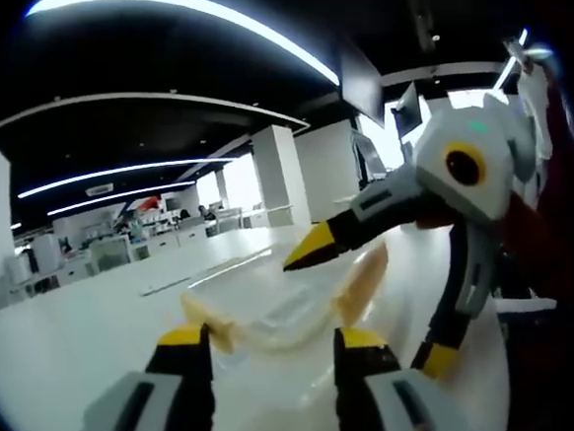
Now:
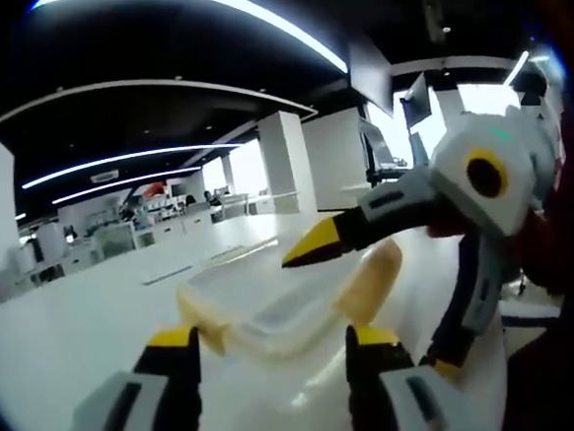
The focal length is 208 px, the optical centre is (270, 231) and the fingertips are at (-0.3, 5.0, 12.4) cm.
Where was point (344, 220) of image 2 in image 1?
[338, 222]
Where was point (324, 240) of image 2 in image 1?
[321, 242]
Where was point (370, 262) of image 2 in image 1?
[363, 263]
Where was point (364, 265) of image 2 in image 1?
[358, 266]
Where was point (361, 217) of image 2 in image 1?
[353, 218]
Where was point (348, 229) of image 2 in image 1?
[342, 231]
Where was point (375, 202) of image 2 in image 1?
[365, 203]
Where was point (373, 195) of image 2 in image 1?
[363, 197]
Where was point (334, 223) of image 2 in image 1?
[329, 226]
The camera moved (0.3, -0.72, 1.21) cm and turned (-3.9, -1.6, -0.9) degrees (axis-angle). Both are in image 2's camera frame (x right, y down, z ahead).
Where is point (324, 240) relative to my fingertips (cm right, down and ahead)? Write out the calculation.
Match in image 1: (321, 242)
Lens distortion: small
Corrected for the turn = (321, 242) rotated by (3.9, 1.6, 0.9) degrees = (327, 229)
Disparity in y = 229 − 240 = -11 px
Pixels from centre = 229 − 231 = -2 px
Depth = (focal length × move down − pixels from centre × move ahead) / disparity = (208 × (-0.72) − (-2) × 1.21) / (-11) = (-149.76 − (-2.42)) / (-11) = -147.34 / (-11) = 13.4 cm
Right of the camera ≈ 3.7 cm
Down from the camera ≈ 0.6 cm
Offset = (right, down, depth) − fingertips = (3.7, 0.6, 13.4) − (-0.3, 5.0, 12.4) = (4.0, -4.4, 1.0) cm
Would closing now pinch that exact spot? no
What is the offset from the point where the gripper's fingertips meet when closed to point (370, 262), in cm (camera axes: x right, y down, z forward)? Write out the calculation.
Match in image 1: (363, 263)
Lens distortion: small
Corrected for the turn = (363, 263) rotated by (3.9, 1.6, 0.9) degrees = (369, 250)
Disparity in y = 250 − 262 = -12 px
Pixels from centre = 250 − 231 = 19 px
Depth = (focal length × move down − pixels from centre × move ahead) / disparity = (208 × (-0.72) − 19 × 1.21) / (-12) = (-149.76 − 22.99) / (-12) = -172.75 / (-12) = 14.4 cm
Right of the camera ≈ 7.6 cm
Down from the camera ≈ 2.4 cm
Offset = (right, down, depth) − fingertips = (7.6, 2.4, 14.4) − (-0.3, 5.0, 12.4) = (7.9, -2.6, 2.0) cm
Would closing now pinch that exact spot? no
